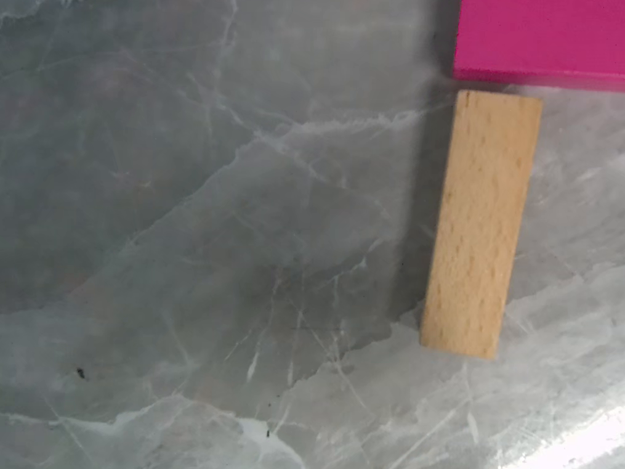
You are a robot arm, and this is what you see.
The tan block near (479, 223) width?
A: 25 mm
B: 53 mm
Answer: A
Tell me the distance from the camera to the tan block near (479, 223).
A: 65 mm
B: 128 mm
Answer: B
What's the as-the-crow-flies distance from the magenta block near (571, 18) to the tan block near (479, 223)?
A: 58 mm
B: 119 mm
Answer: A
